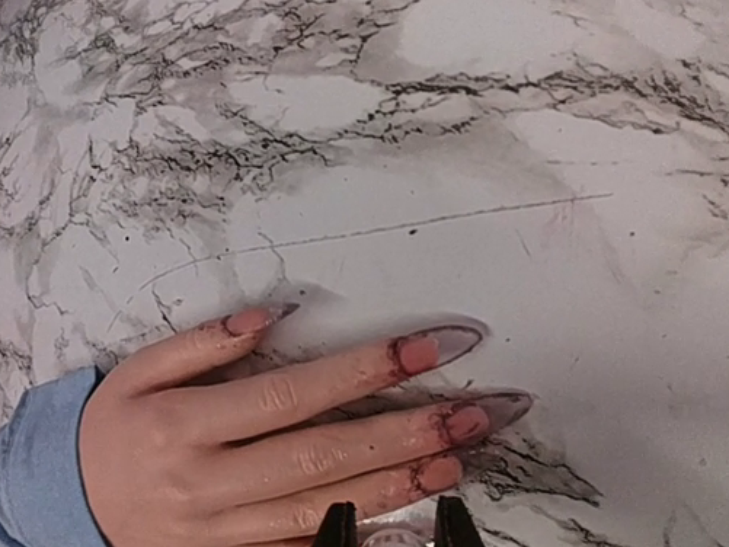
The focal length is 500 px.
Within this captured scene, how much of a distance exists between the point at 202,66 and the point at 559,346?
194 millimetres

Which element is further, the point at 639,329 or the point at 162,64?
the point at 162,64

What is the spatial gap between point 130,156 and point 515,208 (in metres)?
0.185

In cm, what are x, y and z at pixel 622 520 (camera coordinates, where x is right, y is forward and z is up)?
(7.1, 11.5, -6.9)

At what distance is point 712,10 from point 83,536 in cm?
29.5

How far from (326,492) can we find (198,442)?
0.042 meters

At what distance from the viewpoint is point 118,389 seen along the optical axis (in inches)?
6.47

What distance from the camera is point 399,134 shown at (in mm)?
163

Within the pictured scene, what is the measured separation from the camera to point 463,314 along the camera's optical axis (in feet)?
0.474

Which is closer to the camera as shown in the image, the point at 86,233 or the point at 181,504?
the point at 181,504

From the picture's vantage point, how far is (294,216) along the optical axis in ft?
0.577

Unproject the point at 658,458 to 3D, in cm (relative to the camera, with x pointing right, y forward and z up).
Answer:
(7.9, 11.4, -5.1)

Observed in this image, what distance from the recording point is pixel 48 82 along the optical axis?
0.961ft

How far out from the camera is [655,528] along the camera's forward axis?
0.362 ft

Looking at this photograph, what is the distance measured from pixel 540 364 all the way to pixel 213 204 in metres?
0.136

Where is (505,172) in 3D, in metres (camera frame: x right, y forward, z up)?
(0.042, 0.145, 0.031)

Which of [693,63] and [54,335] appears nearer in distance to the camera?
[693,63]

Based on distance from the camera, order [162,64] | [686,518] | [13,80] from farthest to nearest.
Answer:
[13,80]
[162,64]
[686,518]

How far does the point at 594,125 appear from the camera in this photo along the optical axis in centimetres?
13.5

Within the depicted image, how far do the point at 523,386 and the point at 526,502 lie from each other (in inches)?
1.34

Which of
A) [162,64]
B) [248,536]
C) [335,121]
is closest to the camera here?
[248,536]

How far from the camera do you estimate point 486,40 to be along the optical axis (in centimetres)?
15.4

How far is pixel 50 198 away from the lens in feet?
0.849
